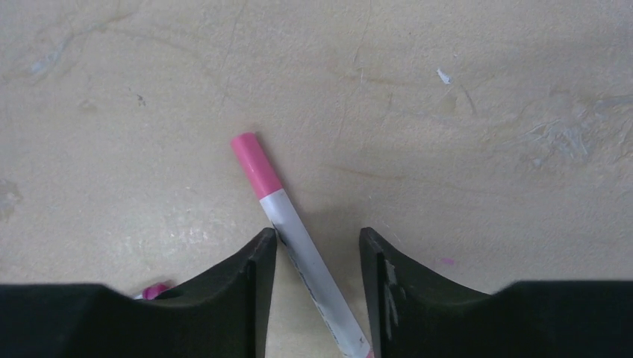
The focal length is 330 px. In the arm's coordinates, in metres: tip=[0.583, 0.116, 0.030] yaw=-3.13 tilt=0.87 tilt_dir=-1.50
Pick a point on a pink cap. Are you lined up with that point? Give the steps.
Pink cap: at (245, 145)
Spot straight below the gripper: (318, 240)
Error right in the image ≈ -0.032 m
Error up in the image ≈ 0.042 m
Image right, in the arm's axes = (cos(yaw), sin(yaw)) = (cos(-3.13), sin(-3.13)) = (-1.000, -0.012)
Image up, in the arm's axes = (-sin(yaw), cos(yaw)) = (0.012, -1.000)
Move = error right · image right + error up · image up = -0.032 · (-1.000, -0.012) + 0.042 · (0.012, -1.000) = (0.033, -0.042) m
Target = tip + move = (0.583, 0.116) + (0.033, -0.042) = (0.616, 0.074) m
Distance to move = √(0.033² + (-0.042)²) = 0.053 m
Lined up (within 0.02 m)? 0.053 ≥ 0.02, so no
